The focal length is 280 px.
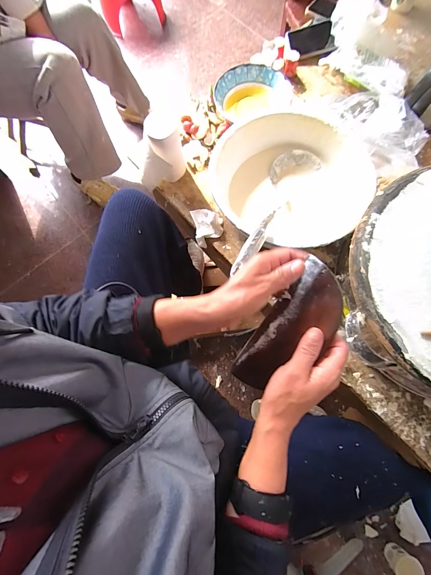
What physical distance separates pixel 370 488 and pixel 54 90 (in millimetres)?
1123

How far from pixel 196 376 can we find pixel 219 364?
1.828 feet

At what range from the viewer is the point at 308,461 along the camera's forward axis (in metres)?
0.446

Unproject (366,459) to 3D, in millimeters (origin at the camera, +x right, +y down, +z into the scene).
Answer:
(248, 282, 451)

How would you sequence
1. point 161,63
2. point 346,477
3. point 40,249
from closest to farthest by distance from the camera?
point 346,477 < point 40,249 < point 161,63

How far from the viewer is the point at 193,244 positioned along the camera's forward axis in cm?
94.1

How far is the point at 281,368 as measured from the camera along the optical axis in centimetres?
30.4

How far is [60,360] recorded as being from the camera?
23.8cm

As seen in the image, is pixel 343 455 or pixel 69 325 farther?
pixel 343 455

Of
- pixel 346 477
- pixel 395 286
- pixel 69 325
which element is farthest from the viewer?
pixel 346 477

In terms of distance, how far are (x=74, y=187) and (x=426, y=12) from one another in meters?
1.246

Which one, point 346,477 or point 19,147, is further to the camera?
point 19,147

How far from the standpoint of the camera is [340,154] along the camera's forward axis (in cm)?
56.4

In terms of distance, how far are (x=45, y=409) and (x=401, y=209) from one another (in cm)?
50.8

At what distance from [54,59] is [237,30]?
1069 millimetres

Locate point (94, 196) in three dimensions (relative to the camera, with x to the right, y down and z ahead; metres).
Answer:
(-0.462, -0.349, 1.115)

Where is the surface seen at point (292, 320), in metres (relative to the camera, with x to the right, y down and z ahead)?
(0.090, 0.039, 0.325)

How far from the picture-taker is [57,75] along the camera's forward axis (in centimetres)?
75.0

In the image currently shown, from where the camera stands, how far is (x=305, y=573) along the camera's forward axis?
724 millimetres

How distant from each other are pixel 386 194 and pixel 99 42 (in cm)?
93.3

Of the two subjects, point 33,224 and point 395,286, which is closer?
point 395,286

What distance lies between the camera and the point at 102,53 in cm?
89.8

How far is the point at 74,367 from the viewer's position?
245 millimetres
